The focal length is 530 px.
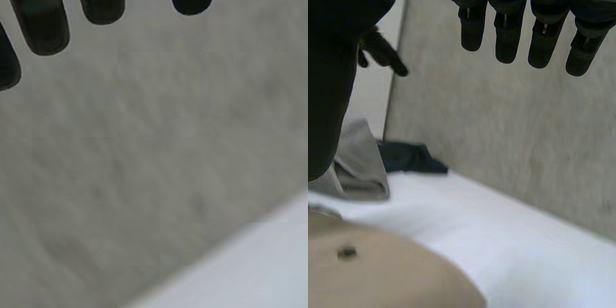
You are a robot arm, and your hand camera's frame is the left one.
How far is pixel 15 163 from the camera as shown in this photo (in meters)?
0.621

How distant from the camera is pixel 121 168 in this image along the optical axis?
66.7 cm

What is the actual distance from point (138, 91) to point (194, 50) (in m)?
0.102

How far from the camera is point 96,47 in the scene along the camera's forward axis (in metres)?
0.670

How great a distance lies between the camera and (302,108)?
2.561 feet

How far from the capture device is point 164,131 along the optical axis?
0.693 m

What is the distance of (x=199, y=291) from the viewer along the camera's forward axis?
0.590 meters

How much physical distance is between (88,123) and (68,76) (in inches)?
2.36

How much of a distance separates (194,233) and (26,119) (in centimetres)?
25.7

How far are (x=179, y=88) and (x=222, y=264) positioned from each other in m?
0.239

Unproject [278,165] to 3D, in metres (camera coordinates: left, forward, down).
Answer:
(-0.182, 0.755, 0.018)

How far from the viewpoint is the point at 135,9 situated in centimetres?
69.3

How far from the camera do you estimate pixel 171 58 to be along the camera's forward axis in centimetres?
70.6

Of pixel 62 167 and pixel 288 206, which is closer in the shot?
pixel 62 167

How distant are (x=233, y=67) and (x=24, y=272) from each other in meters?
0.391

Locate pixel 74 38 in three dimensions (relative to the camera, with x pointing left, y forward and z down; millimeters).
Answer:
(95, 659, -138)

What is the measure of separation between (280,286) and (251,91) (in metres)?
0.335

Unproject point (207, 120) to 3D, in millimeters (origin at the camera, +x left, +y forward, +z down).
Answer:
(-74, 719, -45)

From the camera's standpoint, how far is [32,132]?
631 millimetres

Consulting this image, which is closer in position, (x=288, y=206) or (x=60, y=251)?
(x=60, y=251)
